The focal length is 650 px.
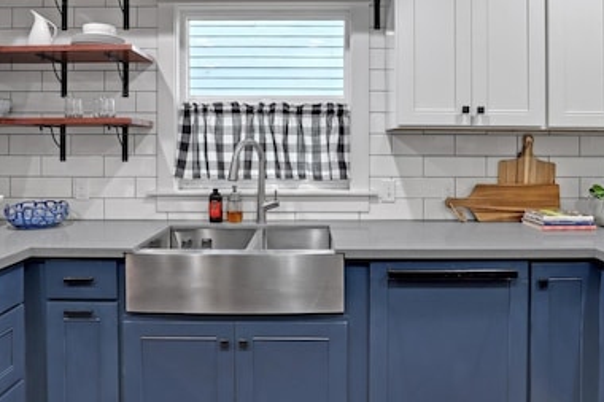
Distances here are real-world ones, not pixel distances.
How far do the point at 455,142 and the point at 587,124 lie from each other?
0.60 meters

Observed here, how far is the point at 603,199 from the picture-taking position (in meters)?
3.01

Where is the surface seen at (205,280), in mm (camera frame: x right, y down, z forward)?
(-354, 291, 2401)

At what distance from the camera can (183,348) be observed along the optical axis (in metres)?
2.44

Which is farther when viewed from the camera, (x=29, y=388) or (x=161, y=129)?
(x=161, y=129)

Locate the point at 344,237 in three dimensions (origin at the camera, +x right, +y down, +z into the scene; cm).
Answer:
(17, 15, 270)

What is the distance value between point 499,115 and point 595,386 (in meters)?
1.17

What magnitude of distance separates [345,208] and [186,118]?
2.96 ft

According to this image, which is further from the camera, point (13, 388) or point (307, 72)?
point (307, 72)

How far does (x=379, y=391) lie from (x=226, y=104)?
60.8 inches

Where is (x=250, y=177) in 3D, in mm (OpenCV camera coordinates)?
(-256, -119, 3217)

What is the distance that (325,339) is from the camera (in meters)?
2.46

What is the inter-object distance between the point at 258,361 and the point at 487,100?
149 centimetres

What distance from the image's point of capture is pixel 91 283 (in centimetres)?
246

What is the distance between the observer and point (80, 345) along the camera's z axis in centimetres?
246

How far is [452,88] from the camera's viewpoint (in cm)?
286

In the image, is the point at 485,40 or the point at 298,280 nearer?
the point at 298,280

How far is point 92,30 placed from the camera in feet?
9.31

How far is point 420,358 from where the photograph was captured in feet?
8.12

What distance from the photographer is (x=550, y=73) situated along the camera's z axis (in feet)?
9.43

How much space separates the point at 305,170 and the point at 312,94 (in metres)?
0.38
